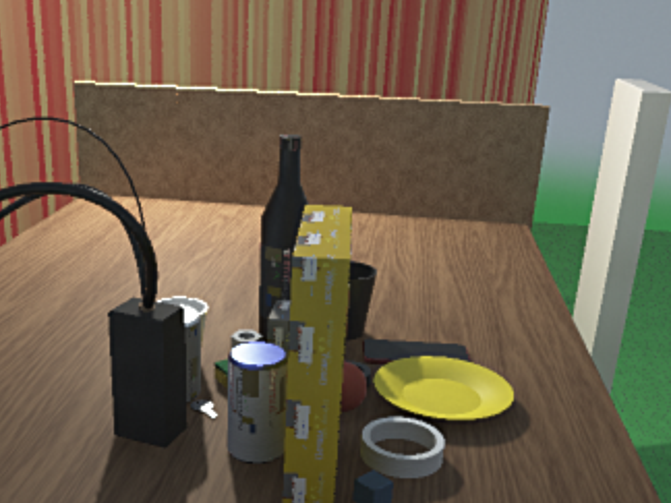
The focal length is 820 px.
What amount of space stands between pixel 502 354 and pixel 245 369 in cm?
49.7

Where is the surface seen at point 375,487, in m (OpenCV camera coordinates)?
(0.041, 0.237, 0.811)

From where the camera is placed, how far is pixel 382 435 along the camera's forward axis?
0.953 m

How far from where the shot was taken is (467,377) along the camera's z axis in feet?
3.644

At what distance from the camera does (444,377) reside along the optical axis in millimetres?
1115

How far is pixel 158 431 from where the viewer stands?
0.900 m

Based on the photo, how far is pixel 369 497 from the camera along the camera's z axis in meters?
0.812

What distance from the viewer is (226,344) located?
118.9cm

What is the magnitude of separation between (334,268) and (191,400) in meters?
0.394

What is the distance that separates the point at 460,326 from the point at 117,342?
613 millimetres

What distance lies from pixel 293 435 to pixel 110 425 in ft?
0.971

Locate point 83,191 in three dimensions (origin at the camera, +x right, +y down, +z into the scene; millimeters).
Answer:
(-255, -61, 821)

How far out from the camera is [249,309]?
132.7 centimetres

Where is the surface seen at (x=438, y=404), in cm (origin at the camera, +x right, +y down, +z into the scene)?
(13.0, 19.6, 104.1)

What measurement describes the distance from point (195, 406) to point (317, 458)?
279mm

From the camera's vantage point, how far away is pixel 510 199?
1915 millimetres

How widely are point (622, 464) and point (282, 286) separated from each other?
49.9 cm

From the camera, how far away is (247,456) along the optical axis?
34.67 inches
